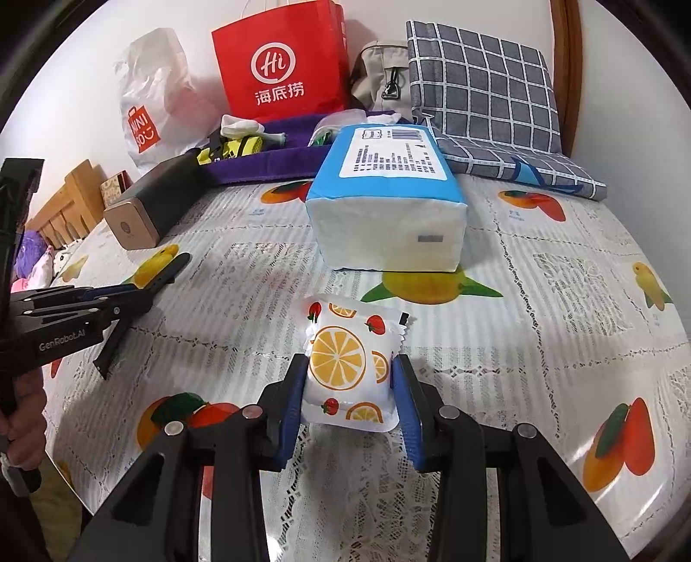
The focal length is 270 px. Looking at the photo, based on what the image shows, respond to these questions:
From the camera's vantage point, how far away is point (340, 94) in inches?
14.70

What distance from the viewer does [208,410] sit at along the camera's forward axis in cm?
11.7

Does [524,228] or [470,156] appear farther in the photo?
[470,156]

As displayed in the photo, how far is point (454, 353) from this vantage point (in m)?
0.13

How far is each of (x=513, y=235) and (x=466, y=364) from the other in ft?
0.43

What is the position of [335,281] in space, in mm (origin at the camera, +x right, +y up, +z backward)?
(-10, 8, -169)

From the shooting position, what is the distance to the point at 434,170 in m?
0.14

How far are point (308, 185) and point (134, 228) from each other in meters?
0.20

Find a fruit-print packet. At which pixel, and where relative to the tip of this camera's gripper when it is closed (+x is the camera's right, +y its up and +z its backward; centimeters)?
(346, 368), offset (-0.3, 0.5, 1.7)

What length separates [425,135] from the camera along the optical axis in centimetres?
19.4

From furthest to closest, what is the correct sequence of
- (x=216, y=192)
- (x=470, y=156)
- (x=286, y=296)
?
(x=216, y=192), (x=470, y=156), (x=286, y=296)

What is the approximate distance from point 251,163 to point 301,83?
0.762 ft

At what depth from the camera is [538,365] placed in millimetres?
115

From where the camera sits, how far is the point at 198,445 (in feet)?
0.20

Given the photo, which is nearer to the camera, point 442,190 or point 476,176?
point 442,190

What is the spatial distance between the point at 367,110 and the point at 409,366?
47.6 cm

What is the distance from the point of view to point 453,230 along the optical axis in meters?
0.14

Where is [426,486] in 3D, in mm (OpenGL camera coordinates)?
(32, -80, -87)
